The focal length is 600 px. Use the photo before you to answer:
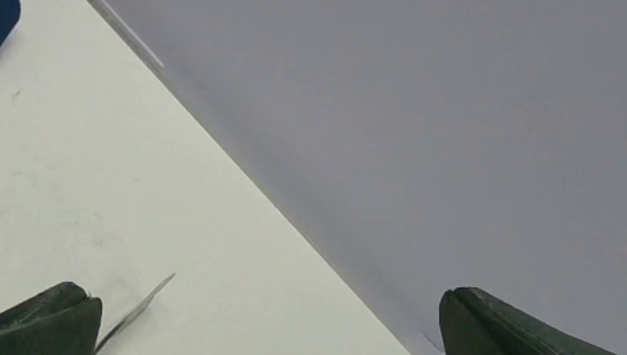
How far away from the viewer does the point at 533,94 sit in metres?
0.545

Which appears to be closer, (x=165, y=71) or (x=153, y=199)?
(x=153, y=199)

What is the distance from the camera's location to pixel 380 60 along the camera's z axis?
591 mm

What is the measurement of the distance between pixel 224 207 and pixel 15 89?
202 mm

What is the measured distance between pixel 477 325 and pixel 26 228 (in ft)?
1.099

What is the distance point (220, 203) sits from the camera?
21.83 inches

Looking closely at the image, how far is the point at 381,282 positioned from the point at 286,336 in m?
0.185

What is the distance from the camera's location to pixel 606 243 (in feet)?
1.803

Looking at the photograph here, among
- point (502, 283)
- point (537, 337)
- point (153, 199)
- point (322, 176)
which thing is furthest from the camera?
point (322, 176)

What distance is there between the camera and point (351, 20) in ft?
1.947

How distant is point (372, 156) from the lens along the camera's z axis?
61.7 cm

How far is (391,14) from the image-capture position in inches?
22.75

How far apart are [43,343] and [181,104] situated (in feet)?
1.789

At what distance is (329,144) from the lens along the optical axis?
632 millimetres

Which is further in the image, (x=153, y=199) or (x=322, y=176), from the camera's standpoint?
(x=322, y=176)

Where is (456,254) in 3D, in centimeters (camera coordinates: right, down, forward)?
(14.3, 7.8, 60.8)

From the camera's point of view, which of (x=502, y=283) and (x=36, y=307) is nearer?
(x=36, y=307)

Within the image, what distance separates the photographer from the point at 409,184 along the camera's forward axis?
0.609m

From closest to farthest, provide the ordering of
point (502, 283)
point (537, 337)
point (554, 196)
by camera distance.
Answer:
point (537, 337), point (554, 196), point (502, 283)

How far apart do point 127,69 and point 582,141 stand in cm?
43.6

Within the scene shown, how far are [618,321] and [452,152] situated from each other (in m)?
0.219

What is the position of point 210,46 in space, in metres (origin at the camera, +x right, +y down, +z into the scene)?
(-0.113, -0.142, 0.660)

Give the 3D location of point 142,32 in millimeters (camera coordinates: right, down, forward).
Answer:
(-196, -165, 688)
